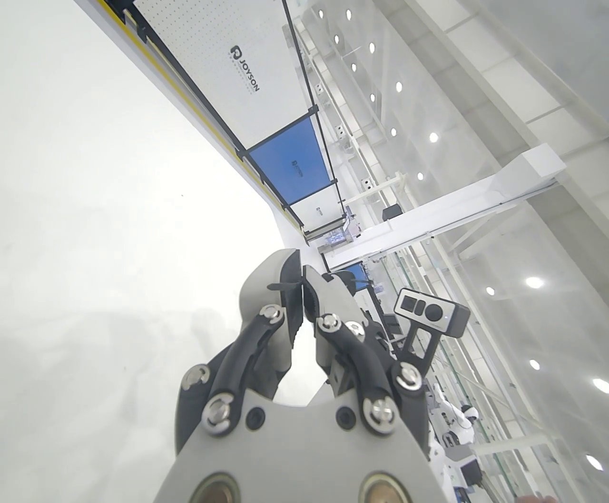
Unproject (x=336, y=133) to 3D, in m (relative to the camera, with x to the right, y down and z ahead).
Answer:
(0.847, -2.933, 4.778)

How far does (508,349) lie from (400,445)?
530.7cm

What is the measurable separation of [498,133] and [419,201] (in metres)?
1.76

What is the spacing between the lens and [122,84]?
0.924 feet

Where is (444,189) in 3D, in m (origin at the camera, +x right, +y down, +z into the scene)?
(2.574, -1.342, 3.800)

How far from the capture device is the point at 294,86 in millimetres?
1812

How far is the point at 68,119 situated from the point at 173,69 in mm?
1874

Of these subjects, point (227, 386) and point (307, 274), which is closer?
point (227, 386)

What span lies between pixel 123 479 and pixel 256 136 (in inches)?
98.41

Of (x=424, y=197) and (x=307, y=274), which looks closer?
(x=307, y=274)

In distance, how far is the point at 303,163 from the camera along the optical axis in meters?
2.69

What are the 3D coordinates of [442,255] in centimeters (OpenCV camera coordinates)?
(287.3, -20.6, 431.5)

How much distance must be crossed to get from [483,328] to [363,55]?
19.452ft

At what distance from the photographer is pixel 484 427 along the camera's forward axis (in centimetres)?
414.5

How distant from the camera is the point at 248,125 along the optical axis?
2.03m

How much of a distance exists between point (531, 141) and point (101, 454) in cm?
377.3

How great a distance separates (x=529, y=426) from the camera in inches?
129.91

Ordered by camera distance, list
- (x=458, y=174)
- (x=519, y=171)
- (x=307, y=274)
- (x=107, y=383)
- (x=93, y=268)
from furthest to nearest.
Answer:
(x=458, y=174)
(x=519, y=171)
(x=93, y=268)
(x=107, y=383)
(x=307, y=274)

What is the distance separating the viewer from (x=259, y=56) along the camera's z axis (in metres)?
1.55

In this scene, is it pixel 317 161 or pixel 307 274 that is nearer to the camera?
pixel 307 274

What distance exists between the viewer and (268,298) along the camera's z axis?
0.11 metres

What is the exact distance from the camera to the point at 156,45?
129.7 centimetres

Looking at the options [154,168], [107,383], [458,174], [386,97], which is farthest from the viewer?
[386,97]
